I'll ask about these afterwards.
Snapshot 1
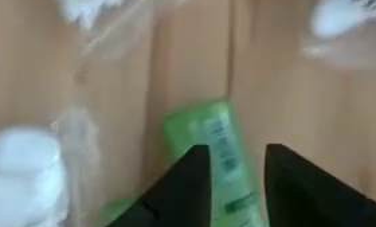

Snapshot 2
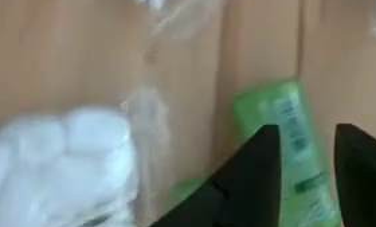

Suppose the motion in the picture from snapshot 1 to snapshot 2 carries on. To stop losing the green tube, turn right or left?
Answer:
right
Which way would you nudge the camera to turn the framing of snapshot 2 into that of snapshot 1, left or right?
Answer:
right
